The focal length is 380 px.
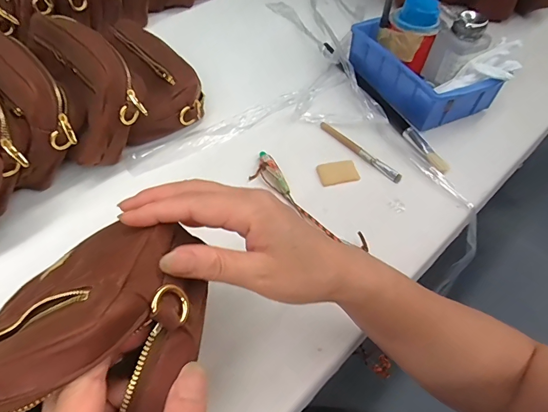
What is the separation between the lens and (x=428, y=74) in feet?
1.775

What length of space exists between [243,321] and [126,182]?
227 millimetres

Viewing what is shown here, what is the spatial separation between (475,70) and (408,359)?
37.8 centimetres

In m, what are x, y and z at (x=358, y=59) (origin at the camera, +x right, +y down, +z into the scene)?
(0.130, -0.226, 0.586)

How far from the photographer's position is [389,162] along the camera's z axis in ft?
1.511

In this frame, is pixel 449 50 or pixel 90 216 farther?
pixel 449 50

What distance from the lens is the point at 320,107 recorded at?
0.561 metres

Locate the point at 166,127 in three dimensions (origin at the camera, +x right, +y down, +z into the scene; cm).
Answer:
(-13.2, -9.6, 46.6)

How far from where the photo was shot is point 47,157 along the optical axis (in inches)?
15.44

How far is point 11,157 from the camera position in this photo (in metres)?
0.354

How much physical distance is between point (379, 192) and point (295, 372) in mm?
220

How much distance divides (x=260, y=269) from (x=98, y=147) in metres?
0.280

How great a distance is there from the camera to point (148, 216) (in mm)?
228

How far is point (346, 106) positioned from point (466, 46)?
0.166 metres

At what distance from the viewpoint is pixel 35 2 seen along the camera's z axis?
510mm

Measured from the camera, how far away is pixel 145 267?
0.669 feet

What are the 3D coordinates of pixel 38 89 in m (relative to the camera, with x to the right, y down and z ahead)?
(-0.229, -0.113, 0.368)

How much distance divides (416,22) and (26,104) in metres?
0.507

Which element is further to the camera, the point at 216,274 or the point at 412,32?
the point at 412,32

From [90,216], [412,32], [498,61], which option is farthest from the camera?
[412,32]

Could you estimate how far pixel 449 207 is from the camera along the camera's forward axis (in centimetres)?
43.3

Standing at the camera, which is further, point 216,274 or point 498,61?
point 498,61

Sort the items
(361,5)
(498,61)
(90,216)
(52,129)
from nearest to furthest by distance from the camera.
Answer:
1. (52,129)
2. (90,216)
3. (498,61)
4. (361,5)
